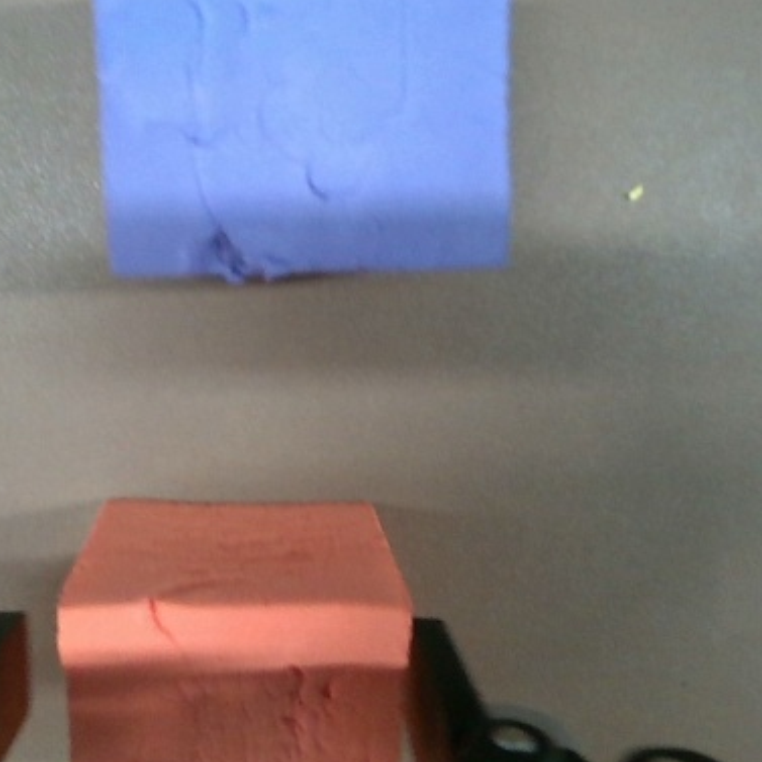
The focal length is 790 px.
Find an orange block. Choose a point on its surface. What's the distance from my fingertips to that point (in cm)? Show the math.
Where the fingertips would meet: at (216, 674), depth ≈ 16.4 cm
Orange block: at (233, 641), depth ≈ 13.1 cm
Ahead = object depth − fingertip depth = 13.1 − 16.4 = -3.3 cm
Right of the fingertips ≈ 0.5 cm
Down from the fingertips ≈ -1.8 cm
Distance = √(ahead² + right² + down²) = √((-3.3)² + 0.5² + (-1.8)²) = 3.8 cm
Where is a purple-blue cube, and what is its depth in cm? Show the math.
Pixel: (306, 37)
Opposite edges: (102, 82), (506, 82)
Apparent span = 506 − 102 = 404 px
Physical span ≈ 6.0 cm
Distance from the camera = focal length × physical span / apparent span = 790 × 6.0 / 404 = 11.7 cm
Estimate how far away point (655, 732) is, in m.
0.20
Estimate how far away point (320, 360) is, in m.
0.18
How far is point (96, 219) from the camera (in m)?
0.17
